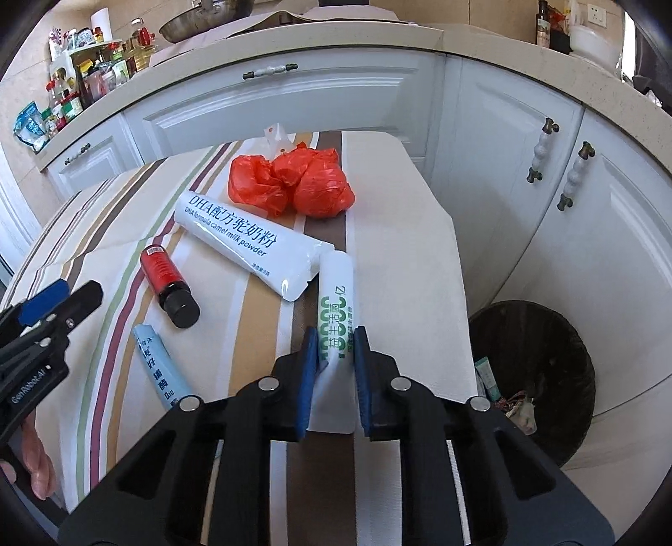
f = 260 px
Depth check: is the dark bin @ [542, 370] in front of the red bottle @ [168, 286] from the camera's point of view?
No

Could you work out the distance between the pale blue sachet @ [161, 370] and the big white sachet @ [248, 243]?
My estimate is 9.2 centimeters.

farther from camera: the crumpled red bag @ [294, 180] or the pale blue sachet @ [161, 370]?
The more distant is the crumpled red bag.

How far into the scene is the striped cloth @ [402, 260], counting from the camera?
Depth: 16.0 centimeters.

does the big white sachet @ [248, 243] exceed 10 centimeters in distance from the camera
Yes

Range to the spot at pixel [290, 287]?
About 14.3 centimeters.

